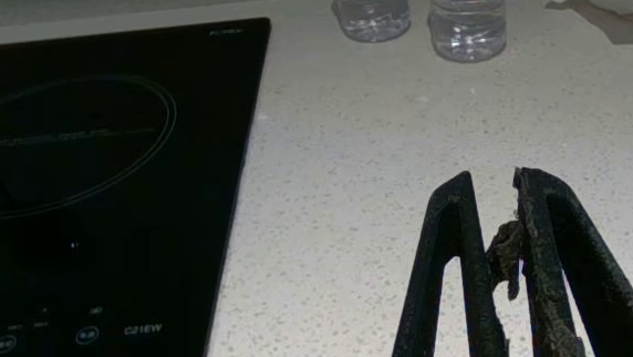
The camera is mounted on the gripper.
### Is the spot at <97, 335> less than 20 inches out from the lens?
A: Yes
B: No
A

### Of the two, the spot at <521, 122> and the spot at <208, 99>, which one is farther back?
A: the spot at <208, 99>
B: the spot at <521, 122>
A

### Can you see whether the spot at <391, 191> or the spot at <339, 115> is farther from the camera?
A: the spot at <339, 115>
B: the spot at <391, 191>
A

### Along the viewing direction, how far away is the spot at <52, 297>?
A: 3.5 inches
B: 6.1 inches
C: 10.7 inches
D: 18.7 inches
D

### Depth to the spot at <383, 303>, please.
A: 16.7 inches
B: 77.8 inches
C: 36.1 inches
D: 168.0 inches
A

